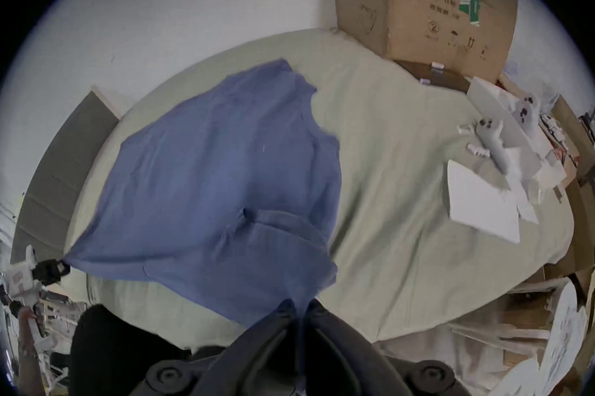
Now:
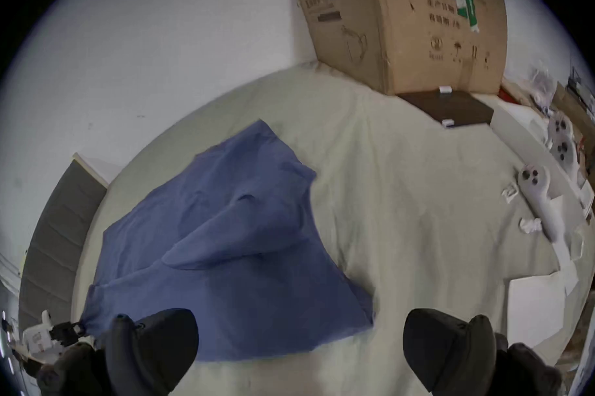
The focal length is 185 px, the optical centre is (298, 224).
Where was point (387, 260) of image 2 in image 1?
[353, 128]
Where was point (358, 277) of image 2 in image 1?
[332, 132]
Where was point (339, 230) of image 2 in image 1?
[325, 112]
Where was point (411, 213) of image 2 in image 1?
[374, 112]
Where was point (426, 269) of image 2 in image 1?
[379, 136]
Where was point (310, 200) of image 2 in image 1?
[309, 99]
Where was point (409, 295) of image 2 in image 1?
[365, 145]
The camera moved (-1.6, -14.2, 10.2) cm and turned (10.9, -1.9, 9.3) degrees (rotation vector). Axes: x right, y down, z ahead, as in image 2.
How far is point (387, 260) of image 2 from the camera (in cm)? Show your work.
In image 1: (353, 128)
Lens distortion: too large to triangulate
Estimated depth ≈ 16.3 cm
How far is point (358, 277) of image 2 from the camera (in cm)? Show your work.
In image 1: (332, 132)
Lens distortion: too large to triangulate
Estimated depth ≈ 16.3 cm
